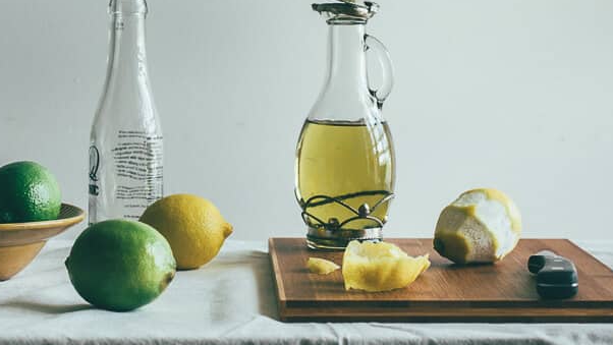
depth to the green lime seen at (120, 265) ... 748 millimetres
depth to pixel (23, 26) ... 1115 millimetres
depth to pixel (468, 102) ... 1153 millimetres
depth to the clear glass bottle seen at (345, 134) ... 884 millimetres
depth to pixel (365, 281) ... 770 millimetres
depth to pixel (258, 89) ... 1139 millimetres
